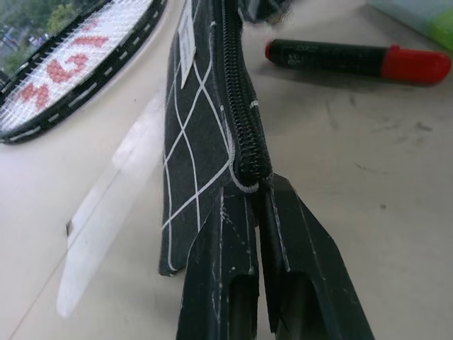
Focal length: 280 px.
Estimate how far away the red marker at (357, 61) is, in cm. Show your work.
Physical span ~ 1.8 cm
Endpoints: (356, 74), (359, 46)
Span in pixels = sqrt((359 - 356)**2 + (74 - 46)**2) = 28 px
Distance = focal length * physical span / span in pixels = 280 * 1.8 / 28 = 18.0 cm
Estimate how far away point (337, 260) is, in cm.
6.2
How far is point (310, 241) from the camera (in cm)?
6.4
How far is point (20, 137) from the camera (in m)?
0.32
